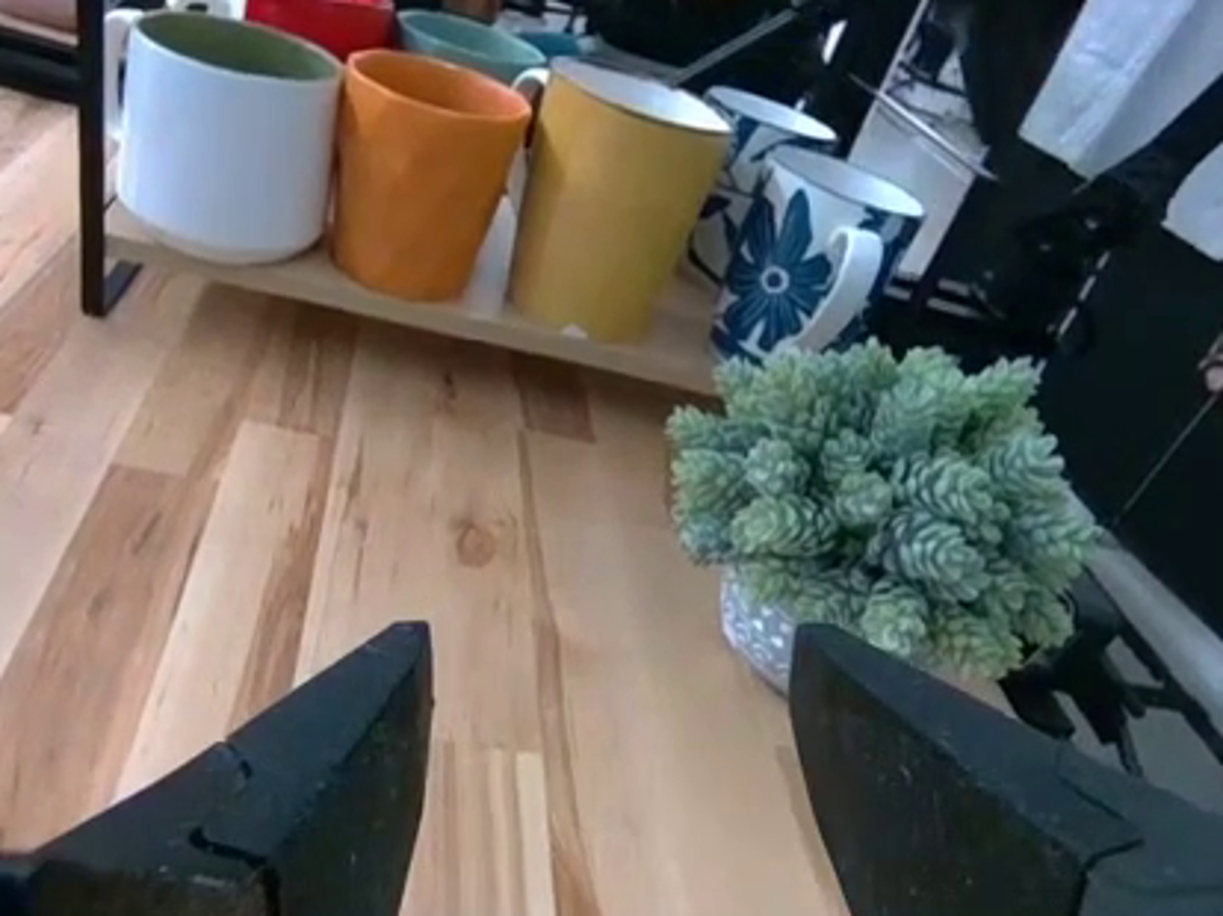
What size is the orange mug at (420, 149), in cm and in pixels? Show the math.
Actual size ≈ 12.4 cm
Edges: (380, 292), (446, 62)
Size in the image = sqrt((446 - 380)^2 + (292 - 62)^2) = 239 px
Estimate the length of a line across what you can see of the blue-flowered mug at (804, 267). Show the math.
Actual size ≈ 7.6 cm
Edges: (737, 240), (877, 297)
Size in the image = sqrt((877 - 737)^2 + (297 - 240)^2) = 151 px
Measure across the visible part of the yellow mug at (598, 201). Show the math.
Actual size ≈ 12.8 cm
Edges: (565, 328), (632, 74)
Size in the image = sqrt((632 - 565)^2 + (328 - 74)^2) = 263 px
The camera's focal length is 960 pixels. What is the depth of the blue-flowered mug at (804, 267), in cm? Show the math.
Distance = focal length * actual size / size in the image = 960 * 7.6 / 151 = 48.3 cm
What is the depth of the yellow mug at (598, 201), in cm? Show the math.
Distance = focal length * actual size / size in the image = 960 * 12.8 / 263 = 46.7 cm
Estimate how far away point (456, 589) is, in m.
0.39
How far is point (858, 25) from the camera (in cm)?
66.7
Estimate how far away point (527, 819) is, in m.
0.31
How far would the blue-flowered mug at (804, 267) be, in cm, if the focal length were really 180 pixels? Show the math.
Distance = focal length * actual size / size in the image = 180 * 7.6 / 151 = 9.1 cm
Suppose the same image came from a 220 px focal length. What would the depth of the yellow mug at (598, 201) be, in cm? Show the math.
Distance = focal length * actual size / size in the image = 220 * 12.8 / 263 = 10.7 cm
